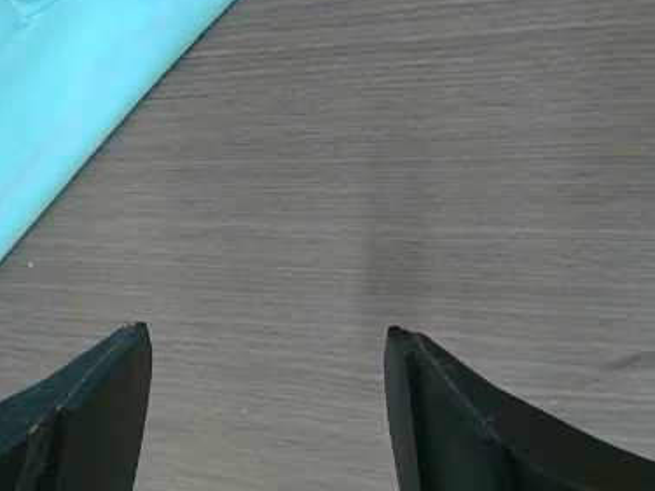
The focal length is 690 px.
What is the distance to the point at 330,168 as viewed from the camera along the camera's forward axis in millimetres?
318

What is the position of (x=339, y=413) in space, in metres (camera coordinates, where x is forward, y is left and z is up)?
(0.320, -0.005, -0.079)

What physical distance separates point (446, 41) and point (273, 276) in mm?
131

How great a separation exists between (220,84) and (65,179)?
98 millimetres

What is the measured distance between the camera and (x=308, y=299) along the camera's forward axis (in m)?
0.322

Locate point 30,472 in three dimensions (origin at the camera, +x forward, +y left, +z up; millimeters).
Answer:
(78, 35, -27)

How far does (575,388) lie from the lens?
29.2 centimetres

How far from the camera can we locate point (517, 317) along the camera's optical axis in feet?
0.977

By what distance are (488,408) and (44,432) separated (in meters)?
0.061

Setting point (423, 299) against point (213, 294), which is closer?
point (423, 299)

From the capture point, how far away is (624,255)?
286 mm

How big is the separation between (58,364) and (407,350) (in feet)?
0.908

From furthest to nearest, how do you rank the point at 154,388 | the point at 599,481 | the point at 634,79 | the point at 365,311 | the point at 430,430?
the point at 154,388, the point at 365,311, the point at 634,79, the point at 430,430, the point at 599,481

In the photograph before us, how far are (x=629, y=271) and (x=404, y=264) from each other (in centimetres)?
9.2

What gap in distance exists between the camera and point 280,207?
324 millimetres

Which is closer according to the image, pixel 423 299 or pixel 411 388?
pixel 411 388

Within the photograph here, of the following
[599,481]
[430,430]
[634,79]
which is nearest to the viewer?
[599,481]

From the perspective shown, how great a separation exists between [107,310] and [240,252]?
3.21 inches

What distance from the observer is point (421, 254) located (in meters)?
0.308

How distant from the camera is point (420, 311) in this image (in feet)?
1.013

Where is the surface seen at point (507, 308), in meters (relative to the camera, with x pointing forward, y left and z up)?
(0.299, -0.077, -0.027)

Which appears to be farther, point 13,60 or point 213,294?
point 13,60

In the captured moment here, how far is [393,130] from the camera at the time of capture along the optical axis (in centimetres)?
31.0
